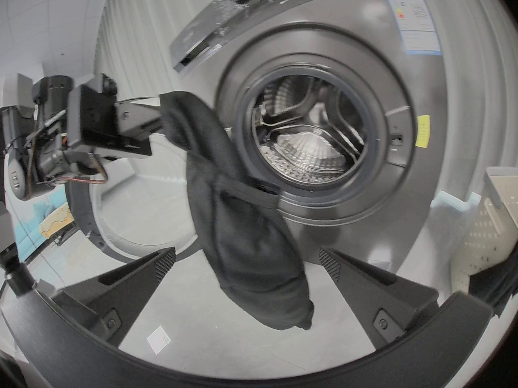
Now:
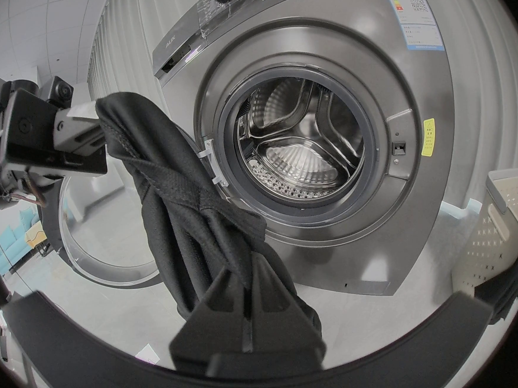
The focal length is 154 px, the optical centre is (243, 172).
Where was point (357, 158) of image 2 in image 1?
[362, 146]
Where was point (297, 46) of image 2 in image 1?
[308, 47]
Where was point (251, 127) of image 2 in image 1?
[263, 115]
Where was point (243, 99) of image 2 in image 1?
[259, 92]
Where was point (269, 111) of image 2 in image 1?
[280, 100]
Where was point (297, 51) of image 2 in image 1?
[308, 51]
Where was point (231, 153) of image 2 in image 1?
[248, 140]
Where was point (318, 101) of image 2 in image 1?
[328, 92]
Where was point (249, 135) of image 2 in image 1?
[262, 123]
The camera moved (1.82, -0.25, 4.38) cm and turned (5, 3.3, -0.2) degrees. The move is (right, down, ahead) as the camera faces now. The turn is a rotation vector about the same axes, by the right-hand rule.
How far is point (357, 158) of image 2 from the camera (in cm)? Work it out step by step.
In image 1: (362, 146)
Lens distortion: too large to triangulate
Depth ~ 46.2 cm
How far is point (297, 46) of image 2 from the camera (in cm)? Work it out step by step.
In image 1: (308, 47)
Lens distortion: too large to triangulate
Depth ~ 18.8 cm
